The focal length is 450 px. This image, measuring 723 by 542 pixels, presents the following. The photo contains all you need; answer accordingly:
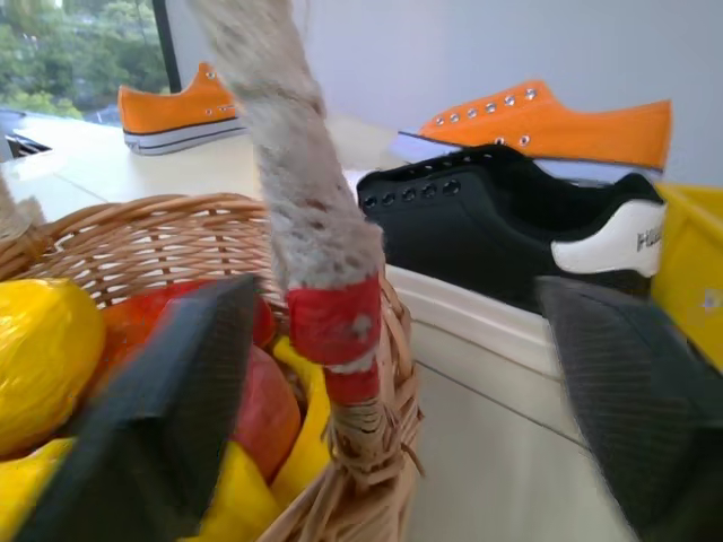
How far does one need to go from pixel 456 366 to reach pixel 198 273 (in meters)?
0.155

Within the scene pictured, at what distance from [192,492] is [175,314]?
0.027 metres

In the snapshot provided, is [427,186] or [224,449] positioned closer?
[224,449]

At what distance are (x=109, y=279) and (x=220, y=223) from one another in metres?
0.064

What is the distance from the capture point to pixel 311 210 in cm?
7.5

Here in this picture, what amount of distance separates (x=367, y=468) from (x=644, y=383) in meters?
0.060

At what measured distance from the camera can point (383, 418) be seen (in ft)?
0.317

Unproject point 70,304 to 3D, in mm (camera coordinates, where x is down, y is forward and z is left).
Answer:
(14, 176, 113)

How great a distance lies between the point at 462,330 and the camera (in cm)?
27.2

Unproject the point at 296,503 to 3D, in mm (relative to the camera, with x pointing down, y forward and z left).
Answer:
(52, 99, 13)

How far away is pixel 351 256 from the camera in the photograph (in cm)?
7.6

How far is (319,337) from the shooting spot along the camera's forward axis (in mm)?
79

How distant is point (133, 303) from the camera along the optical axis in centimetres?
22.5

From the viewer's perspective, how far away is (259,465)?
0.167 metres

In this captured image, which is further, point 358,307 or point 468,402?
point 468,402

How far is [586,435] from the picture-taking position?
8.2 cm

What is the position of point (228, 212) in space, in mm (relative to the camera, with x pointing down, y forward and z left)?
(-30, 230, 66)

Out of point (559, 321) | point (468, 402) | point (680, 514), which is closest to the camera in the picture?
point (680, 514)

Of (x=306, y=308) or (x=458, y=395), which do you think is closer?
(x=306, y=308)

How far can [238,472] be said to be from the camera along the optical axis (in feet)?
0.433

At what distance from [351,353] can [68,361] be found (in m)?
0.143

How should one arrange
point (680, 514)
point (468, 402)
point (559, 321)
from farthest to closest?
point (468, 402) → point (559, 321) → point (680, 514)

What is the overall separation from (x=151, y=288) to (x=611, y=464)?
227 millimetres
